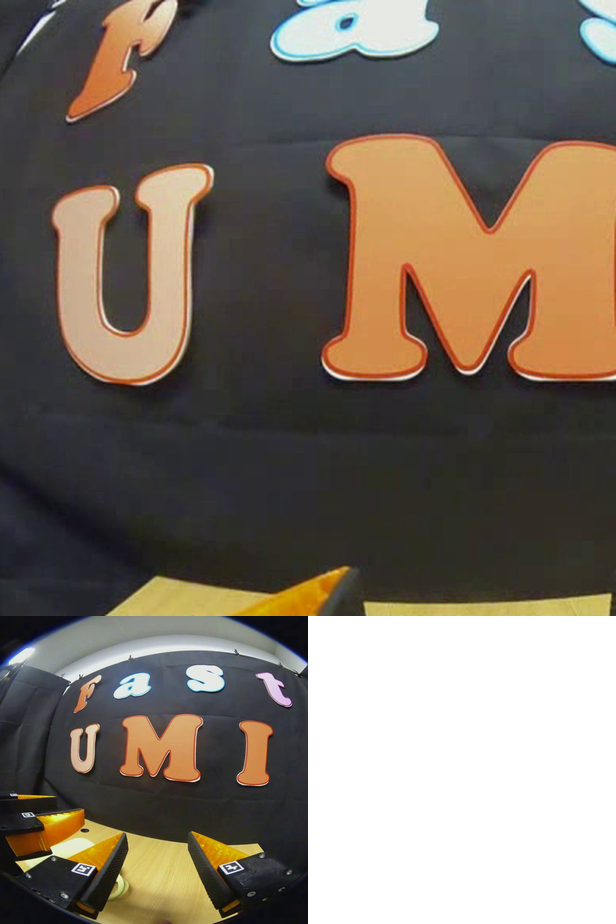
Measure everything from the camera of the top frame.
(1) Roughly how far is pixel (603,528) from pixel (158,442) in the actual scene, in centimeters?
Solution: 67.7 cm.
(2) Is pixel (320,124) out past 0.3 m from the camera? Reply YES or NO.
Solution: YES.
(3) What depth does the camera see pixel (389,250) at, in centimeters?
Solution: 60.8 cm.
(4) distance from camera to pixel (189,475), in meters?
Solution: 0.733 m.
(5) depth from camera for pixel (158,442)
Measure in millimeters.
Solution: 746 mm.
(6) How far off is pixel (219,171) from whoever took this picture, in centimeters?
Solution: 68.5 cm.
